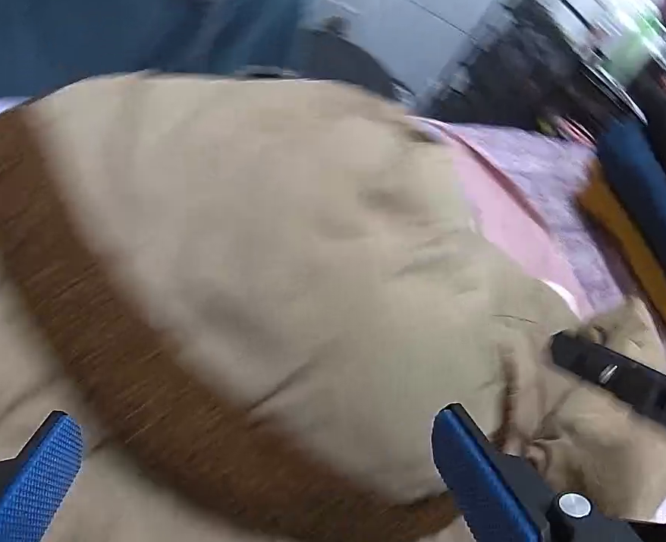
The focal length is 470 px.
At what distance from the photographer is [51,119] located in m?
0.206

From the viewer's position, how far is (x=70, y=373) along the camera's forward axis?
17.2 cm

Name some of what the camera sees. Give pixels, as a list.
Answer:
- large beige padded coat [274,255]

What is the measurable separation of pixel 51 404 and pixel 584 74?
932 millimetres

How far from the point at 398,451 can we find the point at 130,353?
12.7cm

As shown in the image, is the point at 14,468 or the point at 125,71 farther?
the point at 125,71

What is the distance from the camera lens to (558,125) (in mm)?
821

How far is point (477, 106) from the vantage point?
1.057 metres

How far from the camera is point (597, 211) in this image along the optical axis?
0.594 metres

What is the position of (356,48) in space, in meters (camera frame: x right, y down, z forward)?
(0.078, -0.587, 1.142)

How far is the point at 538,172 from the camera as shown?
1.965ft

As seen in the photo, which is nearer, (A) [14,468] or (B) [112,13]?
(A) [14,468]

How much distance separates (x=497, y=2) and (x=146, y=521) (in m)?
1.340

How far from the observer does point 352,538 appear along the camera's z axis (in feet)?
0.650

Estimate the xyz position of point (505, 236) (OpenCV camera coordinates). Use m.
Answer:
(0.188, -0.037, 0.481)

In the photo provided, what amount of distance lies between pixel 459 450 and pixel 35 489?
93mm

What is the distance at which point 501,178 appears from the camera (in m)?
0.545
